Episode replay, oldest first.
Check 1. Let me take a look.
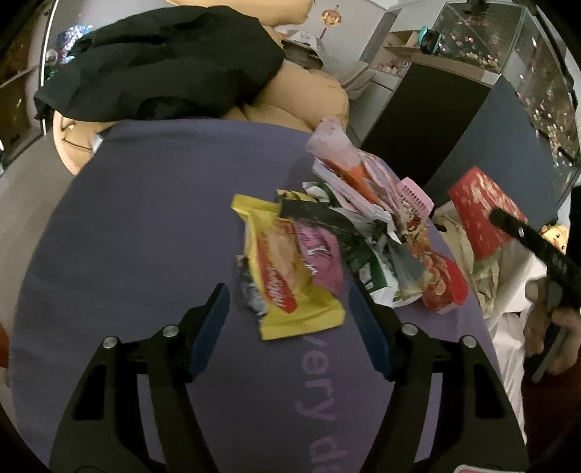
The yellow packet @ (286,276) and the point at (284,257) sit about 16 mm from each other.
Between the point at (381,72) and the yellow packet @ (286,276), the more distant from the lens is the point at (381,72).
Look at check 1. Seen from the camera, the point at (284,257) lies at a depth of 180 mm.
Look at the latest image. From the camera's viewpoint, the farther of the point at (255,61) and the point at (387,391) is the point at (255,61).
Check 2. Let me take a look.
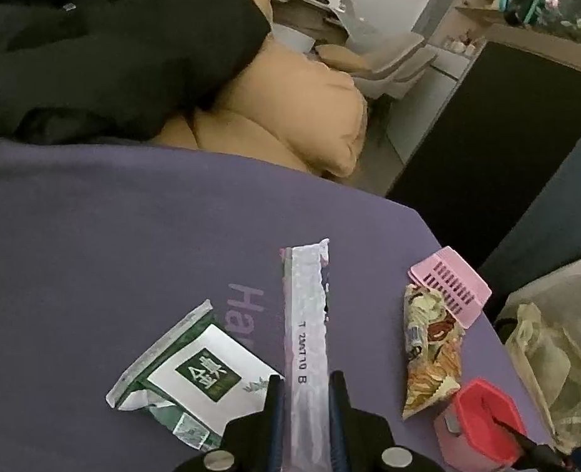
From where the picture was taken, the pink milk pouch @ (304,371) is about 108 mm away.
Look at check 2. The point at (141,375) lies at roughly 162 mm from the camera.
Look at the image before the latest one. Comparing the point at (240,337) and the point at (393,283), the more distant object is the point at (393,283).
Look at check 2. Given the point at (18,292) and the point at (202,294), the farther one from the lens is the point at (202,294).
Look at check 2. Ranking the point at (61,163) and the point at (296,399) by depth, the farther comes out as the point at (61,163).
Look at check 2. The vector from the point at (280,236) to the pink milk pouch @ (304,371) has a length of 241 mm.
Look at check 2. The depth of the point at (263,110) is 587 mm.
